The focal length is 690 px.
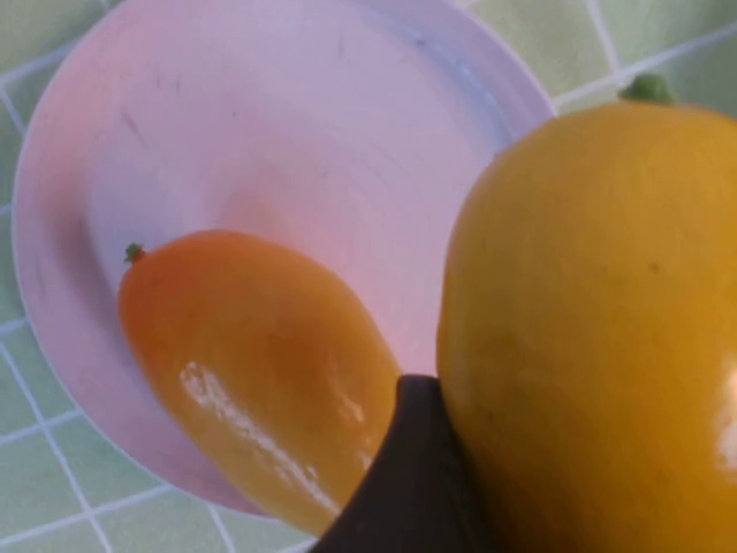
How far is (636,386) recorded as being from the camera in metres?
0.075

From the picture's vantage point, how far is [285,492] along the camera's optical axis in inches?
7.85

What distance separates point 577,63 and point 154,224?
0.153 m

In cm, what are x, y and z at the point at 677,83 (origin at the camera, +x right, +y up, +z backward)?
(9.8, 6.4, -22.0)

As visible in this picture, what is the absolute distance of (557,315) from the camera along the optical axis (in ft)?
0.263

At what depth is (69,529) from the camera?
0.281 meters

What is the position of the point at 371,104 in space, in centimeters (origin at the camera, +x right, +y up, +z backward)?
(0.2, 6.0, -23.1)

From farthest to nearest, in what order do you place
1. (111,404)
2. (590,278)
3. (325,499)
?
(111,404)
(325,499)
(590,278)

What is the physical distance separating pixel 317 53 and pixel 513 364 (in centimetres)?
17.3

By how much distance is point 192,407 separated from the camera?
0.204 meters

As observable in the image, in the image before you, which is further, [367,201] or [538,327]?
[367,201]

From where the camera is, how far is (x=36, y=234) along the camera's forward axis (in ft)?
0.793

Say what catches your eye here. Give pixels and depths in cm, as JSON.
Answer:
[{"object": "pink plate", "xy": [288, 128], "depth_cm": 23.6}]

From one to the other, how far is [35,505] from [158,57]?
18.2 cm

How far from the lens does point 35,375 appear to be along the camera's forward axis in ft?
0.885

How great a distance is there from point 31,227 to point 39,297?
0.080 ft

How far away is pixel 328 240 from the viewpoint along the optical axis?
24.2 centimetres

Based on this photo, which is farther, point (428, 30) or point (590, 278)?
point (428, 30)
